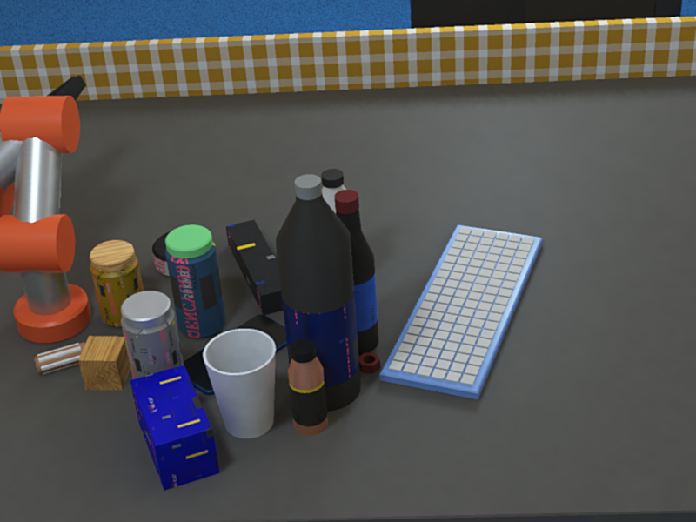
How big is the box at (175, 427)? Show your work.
True size ≈ 14.2 cm
Edge pixels: (157, 372), (193, 481)
Apparent size = √((193 − 157)² + (481 − 372)²) = 115 px
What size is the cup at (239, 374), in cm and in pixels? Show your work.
True size ≈ 13.2 cm
Edge pixels: (239, 329), (239, 437)
Apparent size = 437 − 329 = 108 px
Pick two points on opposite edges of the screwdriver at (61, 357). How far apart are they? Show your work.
True size ≈ 6.0 cm
Edge pixels: (35, 365), (81, 352)
Apparent size = √((81 − 35)² + (365 − 352)²) = 48 px
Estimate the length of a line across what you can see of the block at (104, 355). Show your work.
True size ≈ 6.9 cm
Edge pixels: (104, 336), (104, 389)
Apparent size = 389 − 336 = 53 px
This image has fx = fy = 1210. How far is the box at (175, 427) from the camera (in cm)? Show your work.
Distance from the camera = focal length × true size ÷ apparent size = 1210 × 14.2 ÷ 115 = 149.4 cm
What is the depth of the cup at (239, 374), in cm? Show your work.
Distance from the camera = focal length × true size ÷ apparent size = 1210 × 13.2 ÷ 108 = 147.9 cm
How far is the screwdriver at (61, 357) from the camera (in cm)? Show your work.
Distance from the camera = focal length × true size ÷ apparent size = 1210 × 6.0 ÷ 48 = 151.2 cm
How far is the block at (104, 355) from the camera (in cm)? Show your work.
Distance from the camera = focal length × true size ÷ apparent size = 1210 × 6.9 ÷ 53 = 157.5 cm
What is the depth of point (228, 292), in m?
1.735
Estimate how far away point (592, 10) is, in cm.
248.7
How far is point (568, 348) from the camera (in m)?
1.589
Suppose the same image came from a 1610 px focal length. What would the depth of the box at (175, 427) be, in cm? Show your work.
Distance from the camera = focal length × true size ÷ apparent size = 1610 × 14.2 ÷ 115 = 198.8 cm
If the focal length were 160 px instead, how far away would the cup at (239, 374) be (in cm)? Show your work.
Distance from the camera = focal length × true size ÷ apparent size = 160 × 13.2 ÷ 108 = 19.6 cm
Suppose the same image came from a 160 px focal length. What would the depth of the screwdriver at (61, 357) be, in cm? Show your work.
Distance from the camera = focal length × true size ÷ apparent size = 160 × 6.0 ÷ 48 = 20.0 cm
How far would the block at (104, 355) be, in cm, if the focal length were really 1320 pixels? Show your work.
Distance from the camera = focal length × true size ÷ apparent size = 1320 × 6.9 ÷ 53 = 171.8 cm
